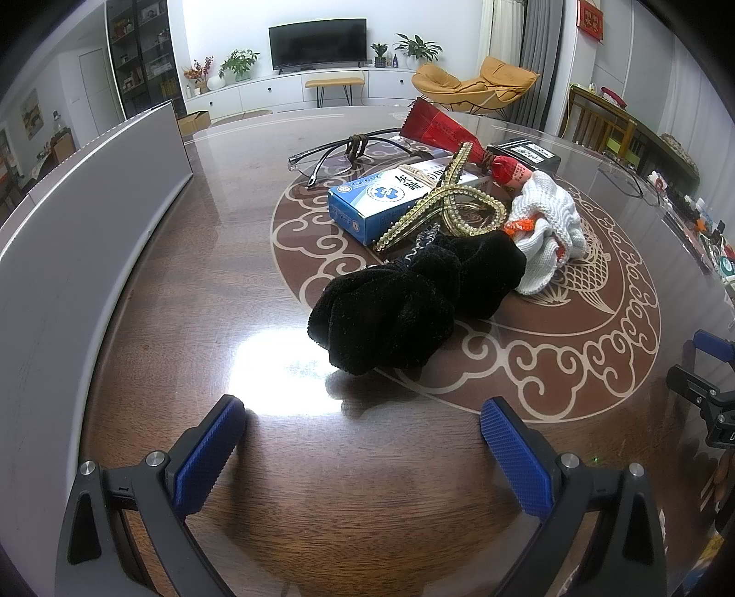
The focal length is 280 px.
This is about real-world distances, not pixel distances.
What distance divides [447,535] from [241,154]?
413 mm

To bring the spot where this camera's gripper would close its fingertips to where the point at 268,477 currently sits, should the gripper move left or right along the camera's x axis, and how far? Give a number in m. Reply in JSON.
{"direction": "left", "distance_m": 0.040}

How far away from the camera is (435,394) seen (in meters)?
0.126

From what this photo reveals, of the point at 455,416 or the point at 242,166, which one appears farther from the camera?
the point at 242,166

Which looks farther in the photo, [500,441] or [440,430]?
[440,430]

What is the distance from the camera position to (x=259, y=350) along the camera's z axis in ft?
0.461

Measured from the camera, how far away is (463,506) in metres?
0.095

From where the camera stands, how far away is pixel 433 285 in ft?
0.377

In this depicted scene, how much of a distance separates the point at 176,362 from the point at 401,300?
0.416 feet

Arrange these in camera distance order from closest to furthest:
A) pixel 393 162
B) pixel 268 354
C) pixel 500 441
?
pixel 500 441, pixel 268 354, pixel 393 162

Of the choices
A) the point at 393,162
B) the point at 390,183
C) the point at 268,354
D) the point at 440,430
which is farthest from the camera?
the point at 393,162

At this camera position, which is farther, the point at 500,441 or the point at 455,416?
the point at 455,416

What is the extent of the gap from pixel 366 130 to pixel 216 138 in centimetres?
25.9

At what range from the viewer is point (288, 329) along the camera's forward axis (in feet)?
0.485

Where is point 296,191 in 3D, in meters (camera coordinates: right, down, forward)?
(-0.056, -0.111, 0.230)

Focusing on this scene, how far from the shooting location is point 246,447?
112 mm

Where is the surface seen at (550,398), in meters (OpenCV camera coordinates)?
(0.100, 0.043, 0.121)

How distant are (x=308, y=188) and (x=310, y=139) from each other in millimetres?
140

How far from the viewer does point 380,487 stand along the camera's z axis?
0.337 ft

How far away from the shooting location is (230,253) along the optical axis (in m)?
0.184

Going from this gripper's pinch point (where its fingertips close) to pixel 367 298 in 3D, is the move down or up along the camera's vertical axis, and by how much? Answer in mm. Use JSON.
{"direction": "up", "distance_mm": 42}

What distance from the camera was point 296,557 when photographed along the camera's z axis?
8.3 cm

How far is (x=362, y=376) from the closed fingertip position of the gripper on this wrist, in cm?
0.7

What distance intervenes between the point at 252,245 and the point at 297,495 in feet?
0.531

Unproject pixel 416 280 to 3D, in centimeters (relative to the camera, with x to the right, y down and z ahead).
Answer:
(2.3, -1.5, 11.1)

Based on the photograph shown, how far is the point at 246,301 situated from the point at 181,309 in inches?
1.87

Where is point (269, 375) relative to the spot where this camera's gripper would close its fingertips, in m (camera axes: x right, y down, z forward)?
(-0.044, -0.006, 0.002)
